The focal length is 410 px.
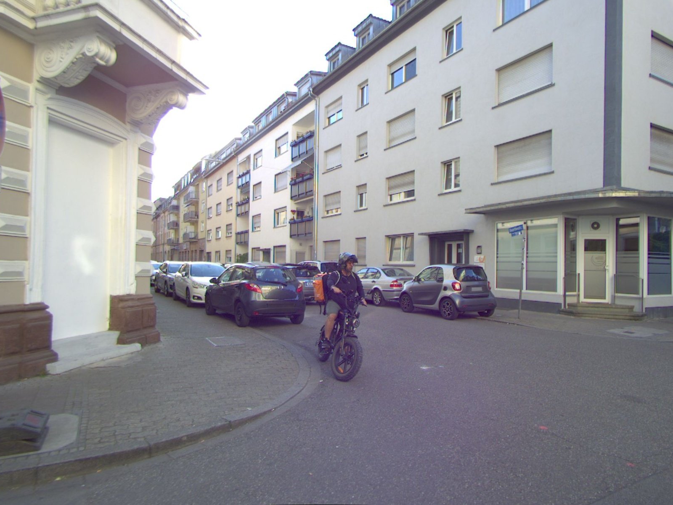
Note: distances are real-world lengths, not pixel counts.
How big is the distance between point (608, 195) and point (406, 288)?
6.18m

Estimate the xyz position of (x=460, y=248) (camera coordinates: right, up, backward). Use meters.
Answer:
(5.06, 0.17, -17.15)

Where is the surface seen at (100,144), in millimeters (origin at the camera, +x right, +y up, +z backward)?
(-3845, 1678, -6611)

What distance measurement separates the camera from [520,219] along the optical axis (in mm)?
11854

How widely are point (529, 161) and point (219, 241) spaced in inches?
1505

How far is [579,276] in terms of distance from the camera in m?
13.6

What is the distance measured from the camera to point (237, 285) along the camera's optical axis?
31.1 ft

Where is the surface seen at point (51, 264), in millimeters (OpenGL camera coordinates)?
(-4091, -172, -5792)

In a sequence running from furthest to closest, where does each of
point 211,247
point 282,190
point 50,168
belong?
point 211,247 → point 282,190 → point 50,168

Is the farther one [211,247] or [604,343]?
[211,247]

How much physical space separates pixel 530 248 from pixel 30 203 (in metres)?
13.7

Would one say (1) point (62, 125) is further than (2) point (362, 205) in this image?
No

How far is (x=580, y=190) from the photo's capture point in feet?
38.8

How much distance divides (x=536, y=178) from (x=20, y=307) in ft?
46.0

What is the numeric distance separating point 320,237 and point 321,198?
7.98ft

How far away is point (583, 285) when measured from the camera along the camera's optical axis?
44.5 ft

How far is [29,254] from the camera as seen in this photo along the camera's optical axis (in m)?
5.21

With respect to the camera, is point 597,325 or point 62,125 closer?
point 62,125

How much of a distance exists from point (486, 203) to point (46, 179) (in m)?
12.6

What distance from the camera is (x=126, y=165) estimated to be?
6836mm

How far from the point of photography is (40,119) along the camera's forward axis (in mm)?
5315

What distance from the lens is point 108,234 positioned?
672cm

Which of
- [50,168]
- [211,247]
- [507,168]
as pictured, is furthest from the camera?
[211,247]
